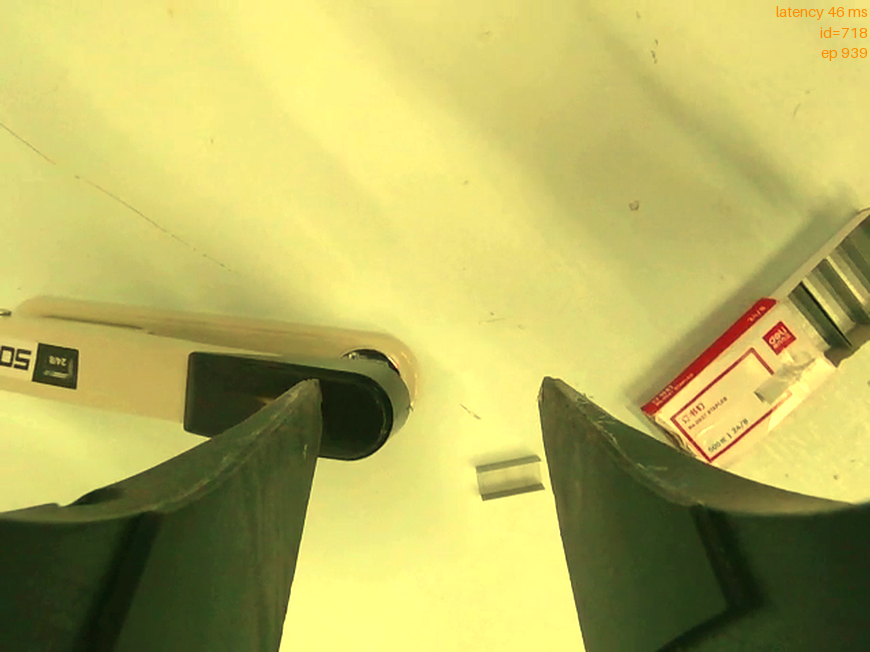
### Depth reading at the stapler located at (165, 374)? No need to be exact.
163 millimeters

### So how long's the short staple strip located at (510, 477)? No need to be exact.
26 millimeters

